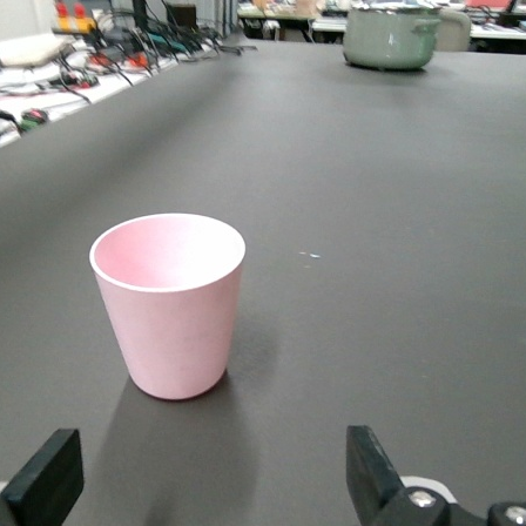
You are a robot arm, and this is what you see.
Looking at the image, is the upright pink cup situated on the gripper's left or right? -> left
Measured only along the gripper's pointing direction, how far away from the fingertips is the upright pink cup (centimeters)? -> 4.3
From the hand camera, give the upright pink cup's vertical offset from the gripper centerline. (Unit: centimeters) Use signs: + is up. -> +5.3
